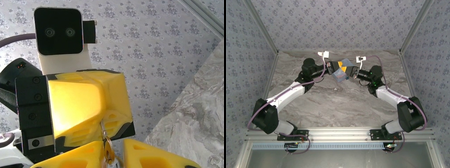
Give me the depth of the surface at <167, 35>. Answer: About 726 millimeters
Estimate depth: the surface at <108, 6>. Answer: About 688 millimeters
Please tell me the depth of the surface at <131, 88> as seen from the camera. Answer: About 740 millimeters
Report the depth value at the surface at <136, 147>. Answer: About 81 millimeters
